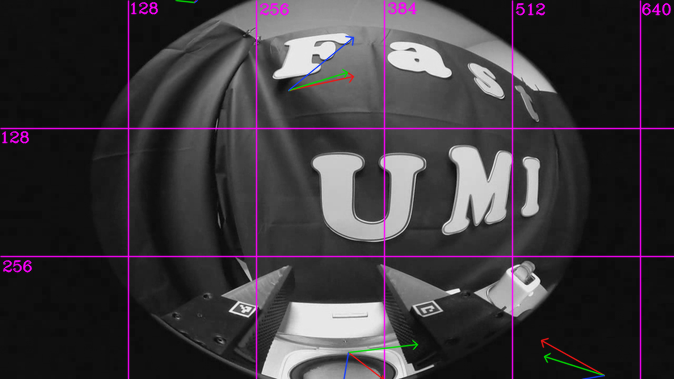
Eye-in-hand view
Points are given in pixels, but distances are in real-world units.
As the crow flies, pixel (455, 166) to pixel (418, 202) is 16 cm.
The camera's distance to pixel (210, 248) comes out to 34 cm.
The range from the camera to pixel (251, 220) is 41 cm.
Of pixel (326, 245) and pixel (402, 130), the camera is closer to pixel (402, 130).
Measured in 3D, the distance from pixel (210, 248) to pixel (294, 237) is 25 cm.
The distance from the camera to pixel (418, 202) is 41 cm.
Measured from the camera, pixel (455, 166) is 37 cm away.
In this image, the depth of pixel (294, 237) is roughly 44 cm.
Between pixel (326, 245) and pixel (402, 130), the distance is 42 cm.
